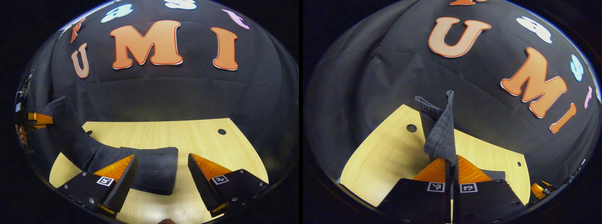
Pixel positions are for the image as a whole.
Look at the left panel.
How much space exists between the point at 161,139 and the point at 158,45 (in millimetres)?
535

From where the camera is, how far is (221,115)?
55.4 cm

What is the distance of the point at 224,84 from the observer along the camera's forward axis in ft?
1.372

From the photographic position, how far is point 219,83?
421mm

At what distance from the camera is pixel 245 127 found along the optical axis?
1.642 feet

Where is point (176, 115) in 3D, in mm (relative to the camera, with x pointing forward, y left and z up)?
(617, -168, -23)

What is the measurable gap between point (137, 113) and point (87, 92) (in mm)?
431

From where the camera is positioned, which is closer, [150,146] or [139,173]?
[139,173]

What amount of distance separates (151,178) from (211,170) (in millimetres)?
270

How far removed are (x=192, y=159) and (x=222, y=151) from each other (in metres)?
0.388

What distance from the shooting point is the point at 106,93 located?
0.604 metres

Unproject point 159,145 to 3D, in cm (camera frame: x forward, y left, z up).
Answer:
(47.1, -4.9, -18.9)

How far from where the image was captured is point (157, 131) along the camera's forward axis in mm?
569

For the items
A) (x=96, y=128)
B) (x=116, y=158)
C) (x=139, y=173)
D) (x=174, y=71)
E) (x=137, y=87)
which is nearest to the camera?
(x=139, y=173)

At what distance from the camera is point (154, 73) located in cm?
47.1

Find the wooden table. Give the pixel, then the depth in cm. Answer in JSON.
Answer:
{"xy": [197, 143], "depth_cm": 43.8}

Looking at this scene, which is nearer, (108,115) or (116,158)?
(116,158)

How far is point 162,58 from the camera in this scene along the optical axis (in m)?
0.409
